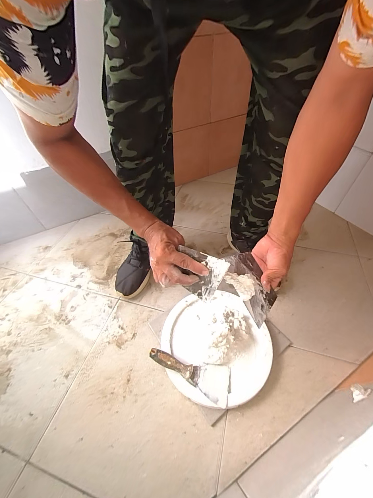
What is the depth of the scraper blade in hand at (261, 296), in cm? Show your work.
Opposite edges: (225, 257), (261, 326)
Physical span ≈ 16.2 cm
Span in pixels = sqrt((261 - 225)^2 + (326 - 257)^2) = 78 px
Focal length ≈ 200 px
Distance from the camera = focal length * physical span / span in pixels = 200 * 16.2 / 78 = 41.5 cm
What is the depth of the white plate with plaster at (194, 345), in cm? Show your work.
Opposite edges: (217, 290), (216, 408)
Physical span ≈ 32.1 cm
Span in pixels = sqrt((217 - 216)^2 + (408 - 290)^2) = 118 px
Distance from the camera = focal length * physical span / span in pixels = 200 * 32.1 / 118 = 54.4 cm
